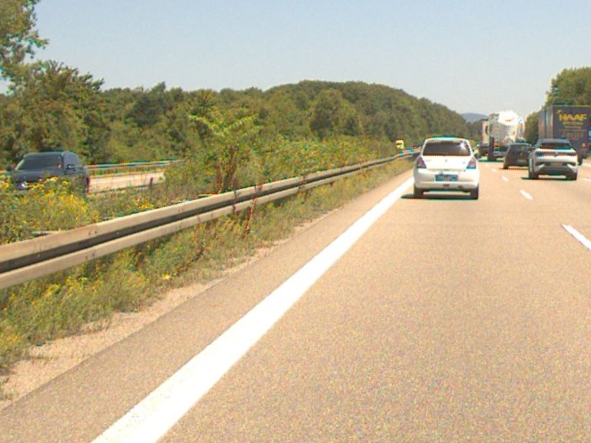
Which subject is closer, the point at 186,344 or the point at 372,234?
the point at 186,344

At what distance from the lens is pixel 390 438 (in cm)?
755

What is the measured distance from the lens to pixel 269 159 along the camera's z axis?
2907 centimetres

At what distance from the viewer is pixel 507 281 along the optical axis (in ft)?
51.8

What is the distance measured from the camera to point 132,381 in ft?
30.6

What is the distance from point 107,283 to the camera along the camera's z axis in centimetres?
1335

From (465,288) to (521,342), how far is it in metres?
4.11

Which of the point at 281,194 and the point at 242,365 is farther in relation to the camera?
the point at 281,194

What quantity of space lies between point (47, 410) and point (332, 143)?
107ft

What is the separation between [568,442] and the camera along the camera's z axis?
24.1 feet

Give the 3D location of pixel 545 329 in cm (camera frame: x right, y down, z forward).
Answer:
(204, 84, 1166)

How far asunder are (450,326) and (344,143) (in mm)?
30103

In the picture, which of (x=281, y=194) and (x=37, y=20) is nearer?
(x=281, y=194)

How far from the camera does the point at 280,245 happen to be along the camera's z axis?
20980 millimetres

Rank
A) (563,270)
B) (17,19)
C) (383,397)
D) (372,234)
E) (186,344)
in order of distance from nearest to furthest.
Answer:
1. (383,397)
2. (186,344)
3. (563,270)
4. (372,234)
5. (17,19)

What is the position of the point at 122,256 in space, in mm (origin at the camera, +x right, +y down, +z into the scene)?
(-1638, 306, 14193)

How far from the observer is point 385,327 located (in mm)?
11900

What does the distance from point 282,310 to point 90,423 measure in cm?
520

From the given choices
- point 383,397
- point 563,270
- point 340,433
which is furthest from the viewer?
point 563,270

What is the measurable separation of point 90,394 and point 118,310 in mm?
4090

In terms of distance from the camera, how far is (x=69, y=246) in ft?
40.2

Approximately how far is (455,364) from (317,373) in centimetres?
102

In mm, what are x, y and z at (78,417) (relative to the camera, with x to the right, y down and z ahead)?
(-1172, 1020, 8211)
